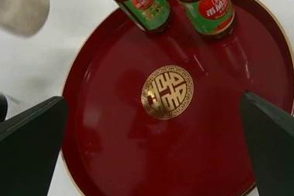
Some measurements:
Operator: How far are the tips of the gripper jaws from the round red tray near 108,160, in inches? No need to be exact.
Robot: About 10in straight-line.
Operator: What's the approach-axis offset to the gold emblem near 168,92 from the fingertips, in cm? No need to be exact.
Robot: Approximately 13cm.
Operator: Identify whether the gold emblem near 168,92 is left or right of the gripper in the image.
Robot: My answer: right.
